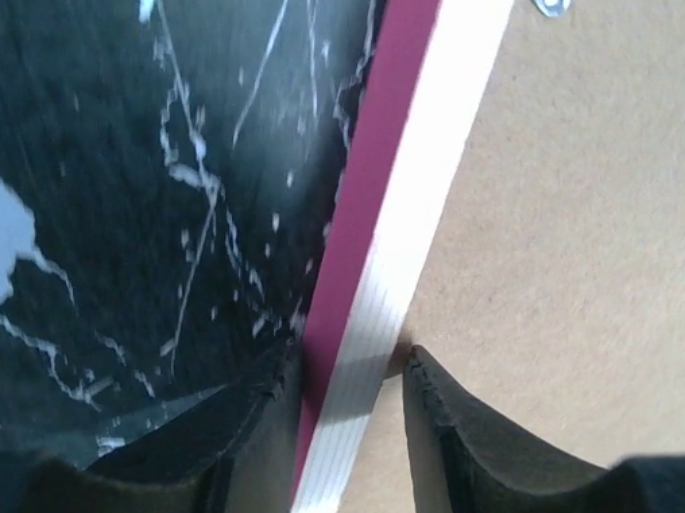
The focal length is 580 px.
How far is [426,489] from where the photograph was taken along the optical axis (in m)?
0.10

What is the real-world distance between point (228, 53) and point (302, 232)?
1.64 inches

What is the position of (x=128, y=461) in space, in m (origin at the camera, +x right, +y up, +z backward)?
(-0.027, -0.026, -0.073)

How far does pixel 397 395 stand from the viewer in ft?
0.50

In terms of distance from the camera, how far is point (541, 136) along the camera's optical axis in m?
0.13

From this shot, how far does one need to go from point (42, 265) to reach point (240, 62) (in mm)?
55

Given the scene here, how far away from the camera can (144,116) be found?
0.11 m

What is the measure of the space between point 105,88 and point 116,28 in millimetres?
10

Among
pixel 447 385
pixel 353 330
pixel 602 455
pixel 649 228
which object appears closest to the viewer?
pixel 447 385

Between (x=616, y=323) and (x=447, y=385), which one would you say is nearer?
(x=447, y=385)

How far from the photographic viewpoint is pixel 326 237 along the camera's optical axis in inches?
5.36

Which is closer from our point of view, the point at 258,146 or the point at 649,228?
the point at 258,146

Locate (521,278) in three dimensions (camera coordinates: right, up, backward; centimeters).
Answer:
(4.6, -0.6, -14.9)

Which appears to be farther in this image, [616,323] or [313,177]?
[616,323]

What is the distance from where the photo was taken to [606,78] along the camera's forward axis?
0.419 feet

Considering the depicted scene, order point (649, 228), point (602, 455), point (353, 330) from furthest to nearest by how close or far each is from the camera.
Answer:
point (602, 455)
point (649, 228)
point (353, 330)

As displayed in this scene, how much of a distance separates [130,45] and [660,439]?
0.22 metres

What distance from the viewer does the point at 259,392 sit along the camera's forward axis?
0.342ft

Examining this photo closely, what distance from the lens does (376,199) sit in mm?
119

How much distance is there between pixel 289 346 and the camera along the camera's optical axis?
5.41 inches

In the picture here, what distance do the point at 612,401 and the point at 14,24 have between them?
0.19 metres

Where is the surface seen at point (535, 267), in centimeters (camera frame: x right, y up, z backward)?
(5.0, -0.3, -14.9)

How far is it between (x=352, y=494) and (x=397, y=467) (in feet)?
0.05
